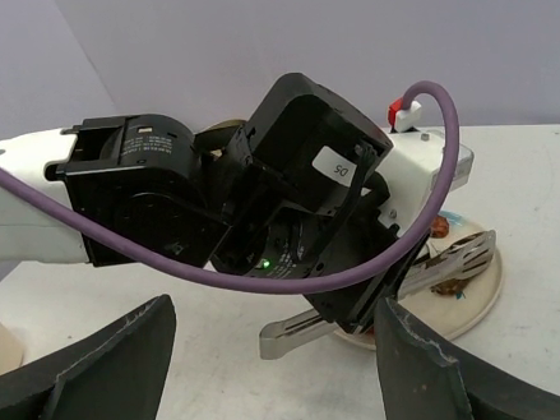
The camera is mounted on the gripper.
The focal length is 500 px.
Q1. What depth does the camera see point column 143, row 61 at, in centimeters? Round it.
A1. ~98 centimeters.

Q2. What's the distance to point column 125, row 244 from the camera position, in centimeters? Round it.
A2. ~24 centimeters.

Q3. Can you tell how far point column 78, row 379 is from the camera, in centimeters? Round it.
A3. ~9 centimeters.

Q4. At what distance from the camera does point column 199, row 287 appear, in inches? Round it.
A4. ~26 inches.

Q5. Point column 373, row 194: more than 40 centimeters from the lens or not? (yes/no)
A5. No.

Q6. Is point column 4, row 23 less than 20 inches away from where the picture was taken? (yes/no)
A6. No.

